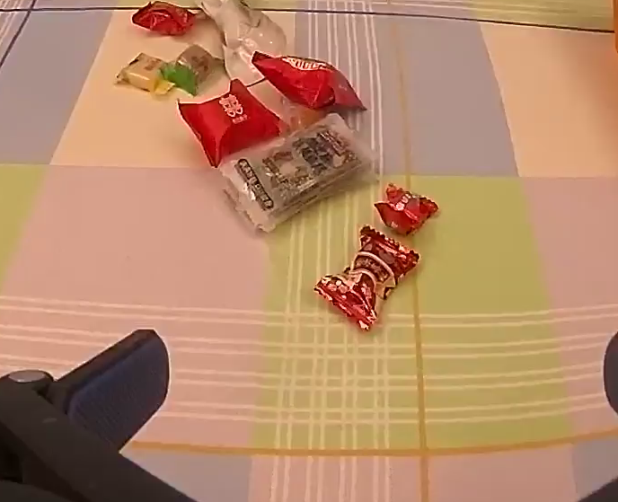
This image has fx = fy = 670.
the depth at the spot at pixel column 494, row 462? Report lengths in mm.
292 mm.
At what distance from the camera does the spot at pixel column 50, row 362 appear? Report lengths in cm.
32 cm.
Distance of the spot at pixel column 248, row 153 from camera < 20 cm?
No.
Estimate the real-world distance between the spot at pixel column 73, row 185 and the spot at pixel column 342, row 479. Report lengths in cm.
23 cm.
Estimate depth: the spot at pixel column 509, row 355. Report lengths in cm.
33 cm.
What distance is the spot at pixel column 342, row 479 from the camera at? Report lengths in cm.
29 cm.
